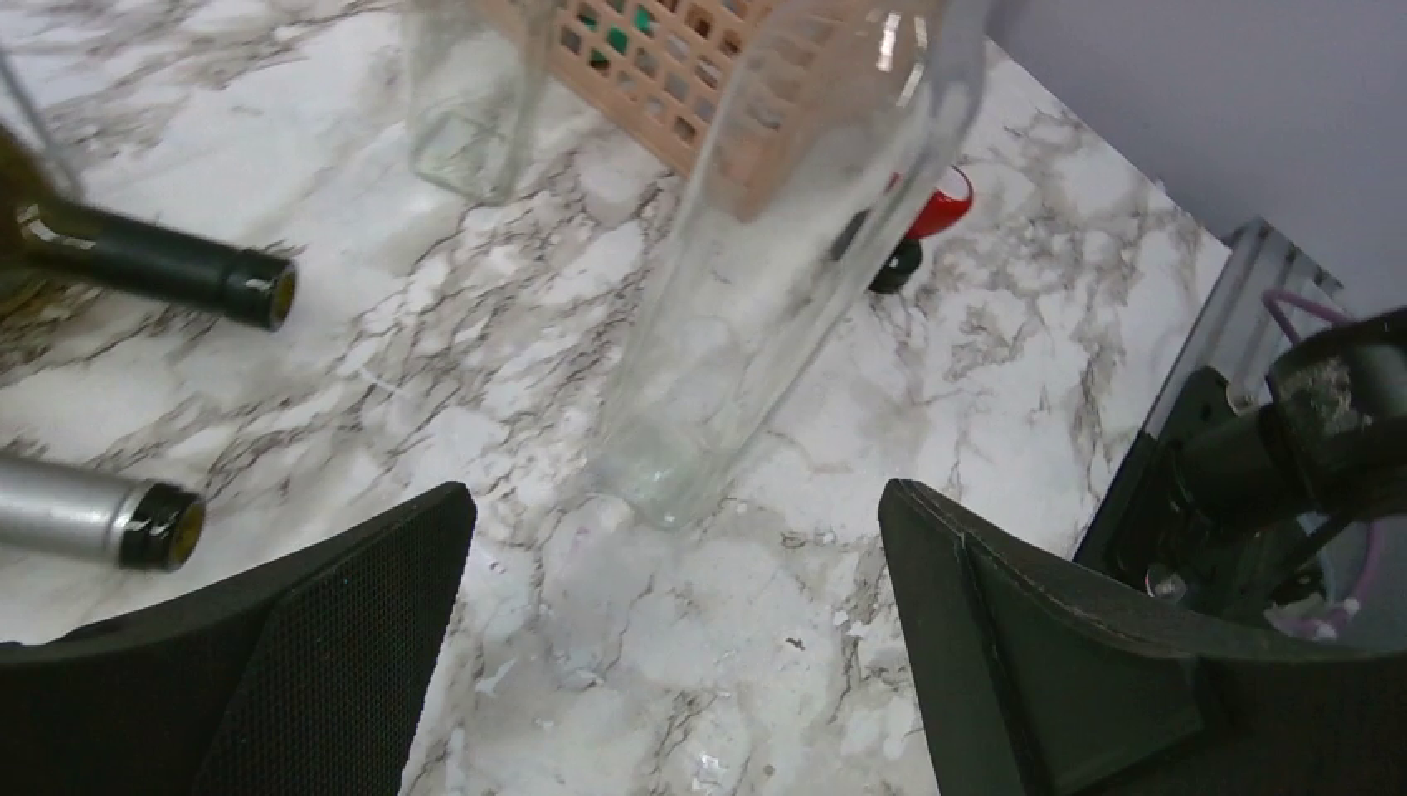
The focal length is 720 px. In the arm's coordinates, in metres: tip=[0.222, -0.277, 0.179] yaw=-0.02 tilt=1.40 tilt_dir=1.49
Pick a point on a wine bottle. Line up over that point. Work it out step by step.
Wine bottle: at (65, 239)
Where the gripper would land: (563, 650)
Gap right in the picture ≈ -0.187 m
Gap up in the picture ≈ 0.112 m
Picture right, in the arm's axes = (cos(yaw), sin(yaw)) = (cos(-0.02), sin(-0.02)) = (1.000, -0.020)
Picture up, in the arm's axes = (-sin(yaw), cos(yaw)) = (0.020, 1.000)
Move = gap right · picture right + gap up · picture up = -0.187 · (1.000, -0.020) + 0.112 · (0.020, 1.000) = (-0.185, 0.116) m
Goal = tip + move = (0.222, -0.277) + (-0.185, 0.116) = (0.037, -0.161) m
Distance to move = √((-0.185)² + 0.116²) = 0.218 m
Lined up to begin with (within 0.02 m)? 0.218 ≥ 0.02, so no
